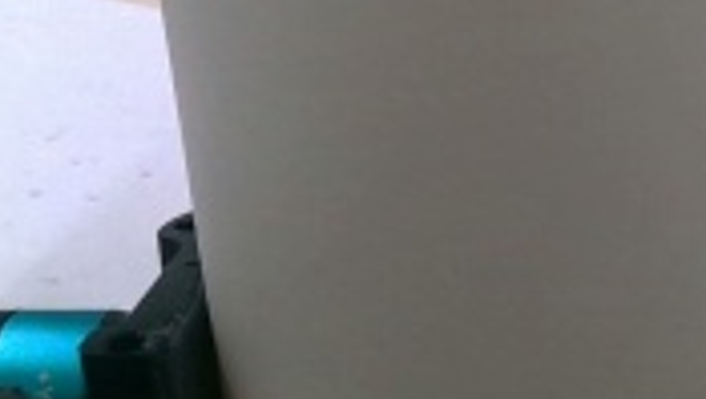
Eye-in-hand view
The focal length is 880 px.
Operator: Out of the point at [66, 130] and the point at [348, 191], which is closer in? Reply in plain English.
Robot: Between the point at [348, 191] and the point at [66, 130], the nearer to the camera turns out to be the point at [348, 191].
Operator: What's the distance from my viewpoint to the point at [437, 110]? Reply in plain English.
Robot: The point at [437, 110] has a depth from the camera of 6.0 cm.
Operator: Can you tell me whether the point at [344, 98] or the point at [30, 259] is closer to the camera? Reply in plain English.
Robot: Between the point at [344, 98] and the point at [30, 259], the one closer to the camera is the point at [344, 98].
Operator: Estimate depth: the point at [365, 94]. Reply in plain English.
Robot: The camera is separated from the point at [365, 94] by 6.2 cm.
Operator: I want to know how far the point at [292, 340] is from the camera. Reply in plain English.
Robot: The picture puts the point at [292, 340] at a depth of 7.2 cm.
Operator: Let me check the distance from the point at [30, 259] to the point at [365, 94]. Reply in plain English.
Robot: The vector from the point at [30, 259] to the point at [365, 94] has a length of 25.1 cm.
